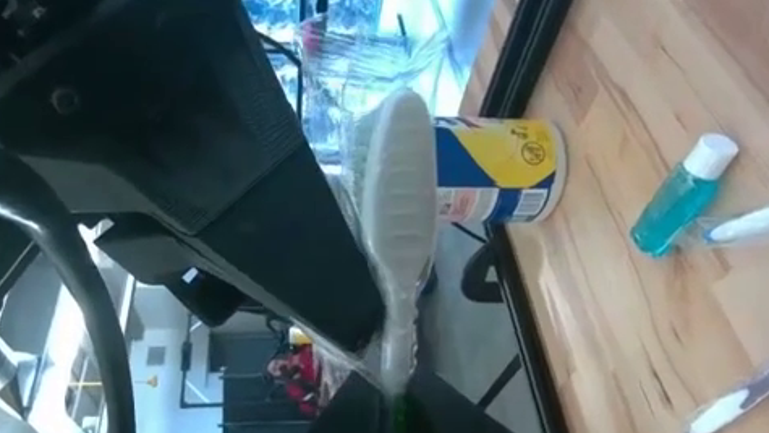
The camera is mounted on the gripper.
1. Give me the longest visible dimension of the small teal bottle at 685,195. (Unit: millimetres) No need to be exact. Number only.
91
